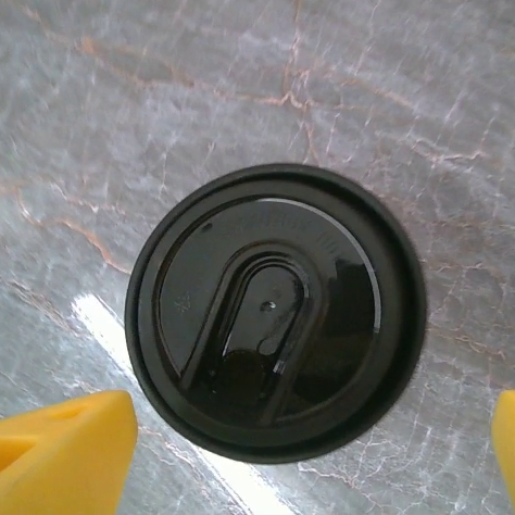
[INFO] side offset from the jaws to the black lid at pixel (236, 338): 2.2 cm left
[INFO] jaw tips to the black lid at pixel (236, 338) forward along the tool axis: 3.1 cm
